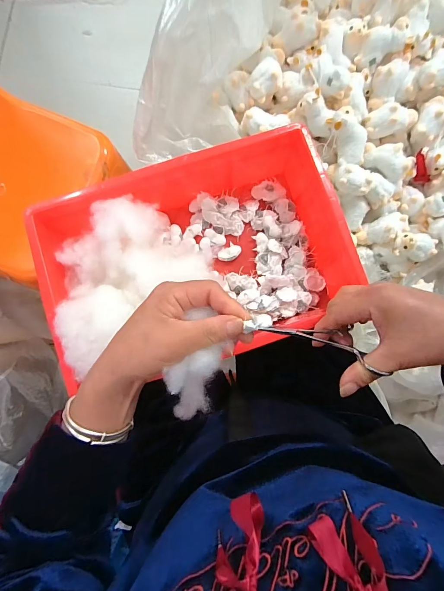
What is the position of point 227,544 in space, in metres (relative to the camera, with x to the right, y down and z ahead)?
(0.004, 0.192, 0.238)

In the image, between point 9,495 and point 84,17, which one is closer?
point 9,495

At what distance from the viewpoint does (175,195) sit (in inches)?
17.70

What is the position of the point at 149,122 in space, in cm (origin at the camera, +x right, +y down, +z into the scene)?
(-13.7, -32.7, 58.2)

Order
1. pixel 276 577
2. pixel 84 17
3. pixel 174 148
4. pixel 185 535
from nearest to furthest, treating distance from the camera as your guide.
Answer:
1. pixel 276 577
2. pixel 185 535
3. pixel 174 148
4. pixel 84 17

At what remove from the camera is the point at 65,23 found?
950 millimetres

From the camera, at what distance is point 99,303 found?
14.16 inches

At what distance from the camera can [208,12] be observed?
1.732ft

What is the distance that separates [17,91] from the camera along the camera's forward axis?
0.978 meters

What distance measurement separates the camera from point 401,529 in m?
0.241

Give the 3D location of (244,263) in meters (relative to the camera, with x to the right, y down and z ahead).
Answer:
(0.032, -0.046, 0.444)

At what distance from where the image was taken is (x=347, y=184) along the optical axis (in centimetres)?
73.7

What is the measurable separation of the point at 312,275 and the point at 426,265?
540 millimetres

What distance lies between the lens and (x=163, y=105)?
587 mm

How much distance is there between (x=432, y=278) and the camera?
87.0 centimetres

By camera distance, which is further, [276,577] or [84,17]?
[84,17]

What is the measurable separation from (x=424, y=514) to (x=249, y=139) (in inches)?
17.23

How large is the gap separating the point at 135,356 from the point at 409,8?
39.96 inches

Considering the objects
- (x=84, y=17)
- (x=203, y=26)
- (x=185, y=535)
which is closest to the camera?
(x=185, y=535)

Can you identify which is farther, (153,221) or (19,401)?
(19,401)

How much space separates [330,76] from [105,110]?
31.23 inches

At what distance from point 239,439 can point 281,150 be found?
0.375 meters

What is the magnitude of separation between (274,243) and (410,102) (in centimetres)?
67.9
